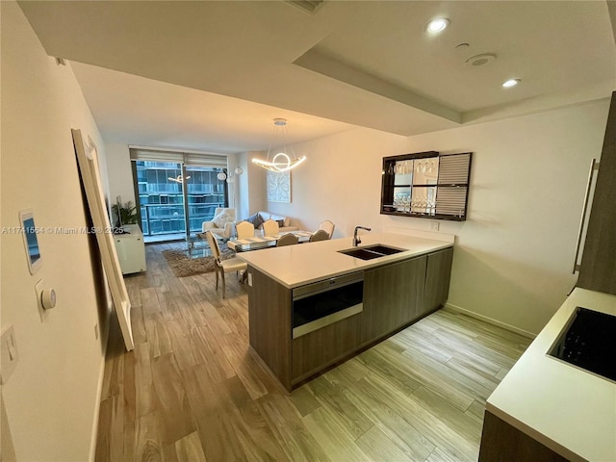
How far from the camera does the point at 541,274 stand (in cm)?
260

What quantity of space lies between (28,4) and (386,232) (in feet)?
13.0

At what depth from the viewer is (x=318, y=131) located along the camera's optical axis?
464 centimetres

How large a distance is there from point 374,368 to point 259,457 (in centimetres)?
118

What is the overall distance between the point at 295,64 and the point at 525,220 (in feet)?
9.29

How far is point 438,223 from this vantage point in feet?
11.1

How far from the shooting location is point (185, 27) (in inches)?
47.4

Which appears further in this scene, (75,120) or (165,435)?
(75,120)

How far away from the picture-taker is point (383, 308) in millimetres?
2486

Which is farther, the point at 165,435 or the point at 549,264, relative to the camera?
the point at 549,264

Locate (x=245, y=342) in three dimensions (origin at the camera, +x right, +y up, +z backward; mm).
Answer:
(-656, -1175, -2588)

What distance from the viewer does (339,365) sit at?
2266mm

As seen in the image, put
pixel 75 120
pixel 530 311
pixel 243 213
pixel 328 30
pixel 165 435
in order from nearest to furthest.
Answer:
pixel 328 30, pixel 165 435, pixel 75 120, pixel 530 311, pixel 243 213

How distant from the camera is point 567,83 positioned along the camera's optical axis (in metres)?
2.08

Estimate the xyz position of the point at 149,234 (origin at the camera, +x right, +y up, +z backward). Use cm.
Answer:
(-469, -10, -725)

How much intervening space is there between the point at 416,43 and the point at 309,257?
184 cm

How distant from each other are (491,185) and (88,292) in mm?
4115

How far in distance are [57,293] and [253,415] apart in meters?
1.43

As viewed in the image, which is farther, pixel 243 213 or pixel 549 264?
pixel 243 213

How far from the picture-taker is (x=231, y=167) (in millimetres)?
7969

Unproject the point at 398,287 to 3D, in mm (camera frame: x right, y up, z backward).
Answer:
(959, -594, -2582)

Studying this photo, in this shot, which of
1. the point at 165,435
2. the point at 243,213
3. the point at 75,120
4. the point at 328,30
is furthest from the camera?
the point at 243,213

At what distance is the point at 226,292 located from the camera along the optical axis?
3846 millimetres
